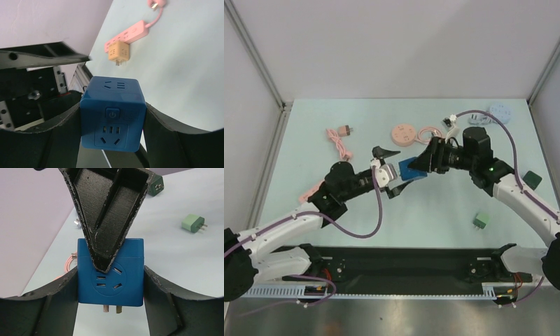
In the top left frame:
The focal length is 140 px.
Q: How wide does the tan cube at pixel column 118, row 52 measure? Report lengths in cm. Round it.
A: about 8 cm
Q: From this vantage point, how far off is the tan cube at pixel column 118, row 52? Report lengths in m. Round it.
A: about 0.45 m
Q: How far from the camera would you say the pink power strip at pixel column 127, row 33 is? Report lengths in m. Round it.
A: about 0.46 m
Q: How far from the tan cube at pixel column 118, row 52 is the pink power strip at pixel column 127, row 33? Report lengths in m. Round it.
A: about 0.07 m
